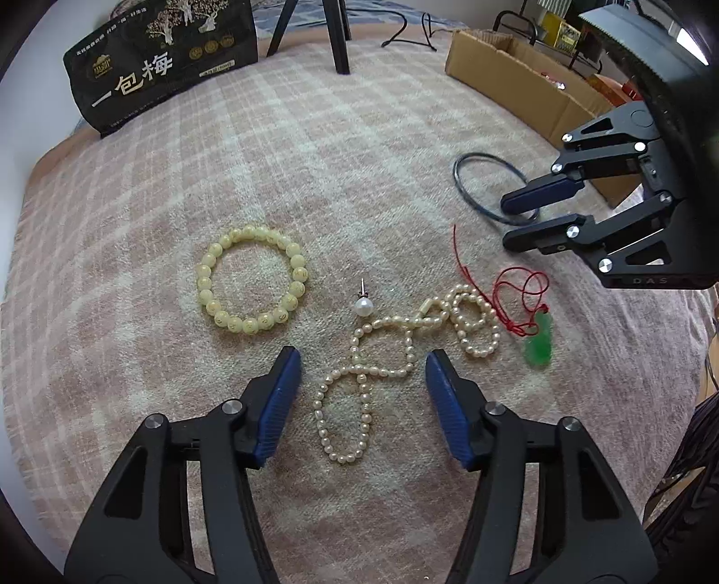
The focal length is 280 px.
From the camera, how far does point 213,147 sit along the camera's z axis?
0.172 metres

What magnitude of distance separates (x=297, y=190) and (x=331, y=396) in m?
0.116

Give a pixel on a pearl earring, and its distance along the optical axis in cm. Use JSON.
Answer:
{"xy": [364, 308], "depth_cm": 12.6}

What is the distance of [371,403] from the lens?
11.3cm

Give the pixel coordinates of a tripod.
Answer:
(337,35)

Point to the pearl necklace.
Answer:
(391, 320)

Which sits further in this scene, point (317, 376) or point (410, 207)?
point (410, 207)

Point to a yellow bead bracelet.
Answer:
(205, 272)

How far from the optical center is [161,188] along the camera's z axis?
154 millimetres

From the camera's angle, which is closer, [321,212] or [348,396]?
[348,396]

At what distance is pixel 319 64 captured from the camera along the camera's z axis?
0.241 m

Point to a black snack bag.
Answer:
(166, 67)

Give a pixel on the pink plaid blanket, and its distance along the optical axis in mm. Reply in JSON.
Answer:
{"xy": [314, 157], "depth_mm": 169}

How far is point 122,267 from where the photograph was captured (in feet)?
0.418

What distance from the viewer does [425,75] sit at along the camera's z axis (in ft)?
0.789

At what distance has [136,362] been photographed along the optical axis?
107 millimetres

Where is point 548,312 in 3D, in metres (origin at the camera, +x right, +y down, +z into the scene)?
(0.107, 0.017, 0.132)

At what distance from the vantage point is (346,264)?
0.139m

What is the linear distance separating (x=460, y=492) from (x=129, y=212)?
10.54 inches

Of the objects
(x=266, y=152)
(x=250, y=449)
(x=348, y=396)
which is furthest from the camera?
(x=266, y=152)

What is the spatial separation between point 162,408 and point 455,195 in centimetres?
20.6

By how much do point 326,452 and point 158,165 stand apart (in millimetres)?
232

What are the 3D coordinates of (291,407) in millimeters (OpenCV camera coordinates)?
(-30, 54, 110)
